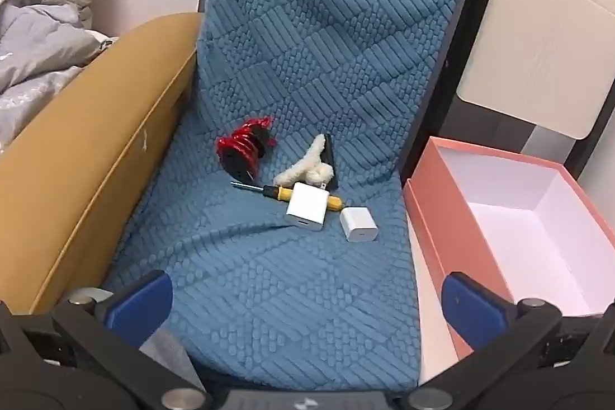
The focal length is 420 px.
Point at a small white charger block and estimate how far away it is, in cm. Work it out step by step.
Position in the image: (356, 221)
Endpoints: (357, 207), (359, 241)
Span in the image = √((359 − 357)² + (241 − 207)²) = 34 px
Real span ≈ 4.9 cm
Depth = focal length × real span / span in the image = 420 × 4.9 / 34 = 60.5 cm
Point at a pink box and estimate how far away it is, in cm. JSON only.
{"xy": [505, 218], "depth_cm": 71.6}
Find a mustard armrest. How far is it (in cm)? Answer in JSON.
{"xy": [36, 231], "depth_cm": 28.9}
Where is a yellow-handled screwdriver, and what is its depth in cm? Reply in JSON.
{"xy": [273, 191], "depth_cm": 61.4}
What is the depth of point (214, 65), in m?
0.598
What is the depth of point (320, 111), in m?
0.653
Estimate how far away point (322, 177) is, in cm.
63.3
